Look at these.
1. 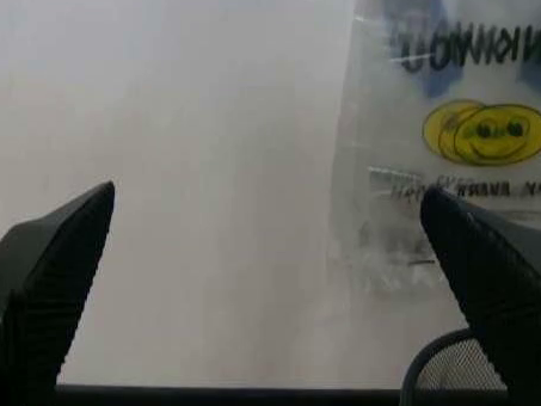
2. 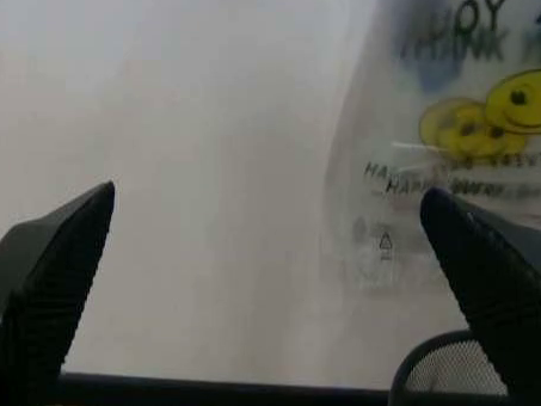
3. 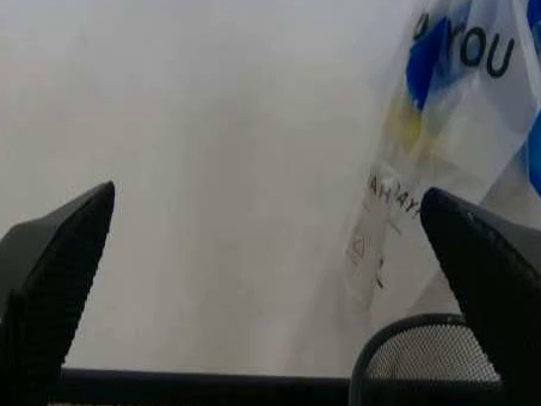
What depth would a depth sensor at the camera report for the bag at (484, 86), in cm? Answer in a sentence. The range from the camera to the bag at (484, 86) is 43.3 centimetres.
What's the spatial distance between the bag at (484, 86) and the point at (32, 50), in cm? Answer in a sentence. The actual distance between the bag at (484, 86) and the point at (32, 50) is close to 51.3 centimetres.
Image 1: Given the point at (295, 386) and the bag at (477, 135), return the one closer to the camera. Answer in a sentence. Between the point at (295, 386) and the bag at (477, 135), the one that comes first in depth is the bag at (477, 135).
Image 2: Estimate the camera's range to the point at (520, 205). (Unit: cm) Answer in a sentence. From where the picture was taken, the point at (520, 205) is about 53.8 centimetres away.
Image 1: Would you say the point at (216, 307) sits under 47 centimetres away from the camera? No.
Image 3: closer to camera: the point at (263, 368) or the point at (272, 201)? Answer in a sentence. Comparing how far the point at (263, 368) and the point at (272, 201) are from the camera, the nearer is the point at (272, 201).
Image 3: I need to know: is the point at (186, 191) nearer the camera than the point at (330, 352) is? Yes.
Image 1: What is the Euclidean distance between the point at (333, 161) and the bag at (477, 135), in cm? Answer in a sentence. The actual distance between the point at (333, 161) and the bag at (477, 135) is close to 18.1 centimetres.
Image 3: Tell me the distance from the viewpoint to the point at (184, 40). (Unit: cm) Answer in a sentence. The distance between the lens and the point at (184, 40) is 45.2 centimetres.
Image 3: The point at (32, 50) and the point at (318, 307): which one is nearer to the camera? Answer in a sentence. Between the point at (318, 307) and the point at (32, 50), the nearer to the camera turns out to be the point at (32, 50).
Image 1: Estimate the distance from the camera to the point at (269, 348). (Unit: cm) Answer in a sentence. Relative to the camera, the point at (269, 348) sits at a depth of 61.0 centimetres.
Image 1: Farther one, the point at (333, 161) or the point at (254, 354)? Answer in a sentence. Between the point at (333, 161) and the point at (254, 354), the object deeper in the scene is the point at (254, 354).
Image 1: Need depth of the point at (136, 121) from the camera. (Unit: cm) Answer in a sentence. The camera is separated from the point at (136, 121) by 50.5 centimetres.
